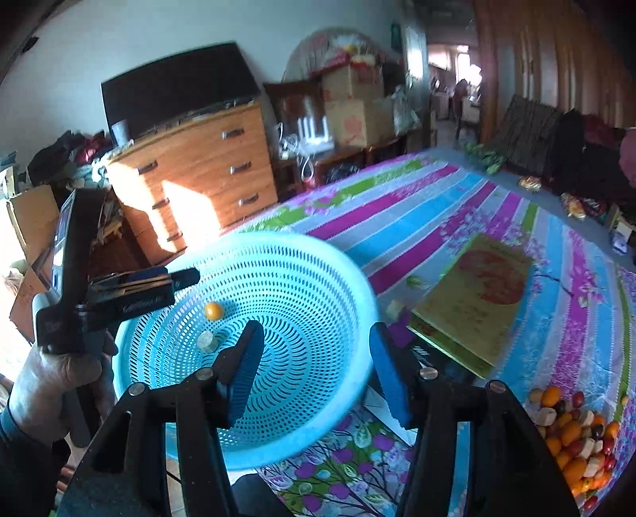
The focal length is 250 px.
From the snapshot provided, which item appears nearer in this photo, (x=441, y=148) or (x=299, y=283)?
(x=299, y=283)

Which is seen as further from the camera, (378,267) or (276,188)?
(276,188)

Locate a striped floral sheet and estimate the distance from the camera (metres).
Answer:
(437,207), 0.626 metres

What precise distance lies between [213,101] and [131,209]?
672mm

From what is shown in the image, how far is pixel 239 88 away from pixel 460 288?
1375 millimetres

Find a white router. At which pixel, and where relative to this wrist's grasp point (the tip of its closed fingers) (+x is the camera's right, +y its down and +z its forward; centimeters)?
(317, 144), offset (-0.4, -78.0, 125.2)

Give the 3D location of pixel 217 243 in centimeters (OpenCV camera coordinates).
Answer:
(-16.4, -3.4, 37.7)

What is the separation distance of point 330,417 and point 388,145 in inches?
70.71

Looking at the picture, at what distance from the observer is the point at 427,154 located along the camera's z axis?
3.239 ft

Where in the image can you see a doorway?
(456, 68)

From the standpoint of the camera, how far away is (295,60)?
4.102 feet

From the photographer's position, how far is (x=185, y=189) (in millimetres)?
946

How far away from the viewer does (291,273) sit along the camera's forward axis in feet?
1.280

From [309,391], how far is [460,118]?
16.320 ft

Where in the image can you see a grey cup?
[120, 131]

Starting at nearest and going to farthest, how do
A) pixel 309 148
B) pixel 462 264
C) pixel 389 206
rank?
pixel 462 264 → pixel 389 206 → pixel 309 148

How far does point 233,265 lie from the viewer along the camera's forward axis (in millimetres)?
395

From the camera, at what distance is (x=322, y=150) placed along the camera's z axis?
141.4cm

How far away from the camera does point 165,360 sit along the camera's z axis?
0.947 feet

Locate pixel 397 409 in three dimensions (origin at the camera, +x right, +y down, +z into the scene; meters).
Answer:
(0.029, 0.052, 0.072)

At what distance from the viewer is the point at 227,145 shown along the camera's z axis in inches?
38.31

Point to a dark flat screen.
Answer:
(179, 92)
